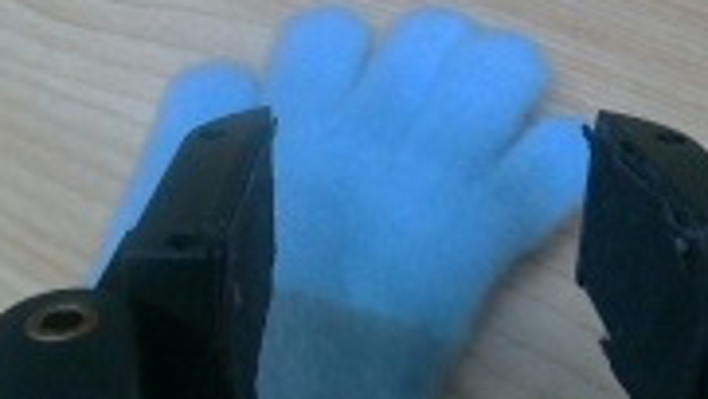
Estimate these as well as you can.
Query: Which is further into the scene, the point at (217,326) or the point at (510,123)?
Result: the point at (510,123)
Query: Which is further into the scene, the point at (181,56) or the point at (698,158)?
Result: the point at (181,56)
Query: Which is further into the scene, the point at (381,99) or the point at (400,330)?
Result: the point at (381,99)
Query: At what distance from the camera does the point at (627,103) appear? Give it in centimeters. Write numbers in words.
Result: eighteen centimetres
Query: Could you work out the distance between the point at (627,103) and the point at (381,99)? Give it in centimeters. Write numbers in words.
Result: five centimetres
